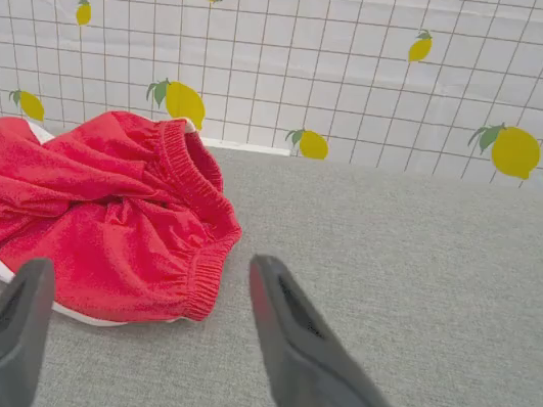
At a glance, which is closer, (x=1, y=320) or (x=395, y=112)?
(x=1, y=320)

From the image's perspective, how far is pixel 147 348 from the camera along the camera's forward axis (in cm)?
24.9

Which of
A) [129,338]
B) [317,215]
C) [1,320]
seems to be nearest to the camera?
[1,320]

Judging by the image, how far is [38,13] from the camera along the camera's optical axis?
0.89 meters

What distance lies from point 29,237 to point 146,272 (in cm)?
7.8

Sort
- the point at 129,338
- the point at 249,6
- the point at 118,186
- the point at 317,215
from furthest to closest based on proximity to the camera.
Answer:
the point at 249,6 → the point at 317,215 → the point at 118,186 → the point at 129,338

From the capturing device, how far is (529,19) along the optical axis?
2.892ft

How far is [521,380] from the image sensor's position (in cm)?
28.0

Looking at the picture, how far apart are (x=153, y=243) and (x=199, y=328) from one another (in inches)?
2.07

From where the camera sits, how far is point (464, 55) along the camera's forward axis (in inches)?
35.87

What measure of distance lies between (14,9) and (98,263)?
2.776ft

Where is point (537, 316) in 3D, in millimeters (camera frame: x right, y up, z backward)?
(148, -66, -327)

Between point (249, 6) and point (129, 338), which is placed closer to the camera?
point (129, 338)

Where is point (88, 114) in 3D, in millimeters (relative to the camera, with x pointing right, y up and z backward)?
(-371, 189, -987)

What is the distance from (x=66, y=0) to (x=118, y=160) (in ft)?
2.36

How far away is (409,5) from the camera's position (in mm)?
876

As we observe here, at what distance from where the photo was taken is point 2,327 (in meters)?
0.08

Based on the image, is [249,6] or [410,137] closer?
[249,6]

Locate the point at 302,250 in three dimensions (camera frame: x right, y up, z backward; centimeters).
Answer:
(1.9, -3.0, -34.3)

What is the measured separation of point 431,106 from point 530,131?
0.536 ft

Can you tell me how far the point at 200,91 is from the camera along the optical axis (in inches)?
37.59

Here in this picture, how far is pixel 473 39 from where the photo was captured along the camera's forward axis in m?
0.90

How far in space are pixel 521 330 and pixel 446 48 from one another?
684 mm
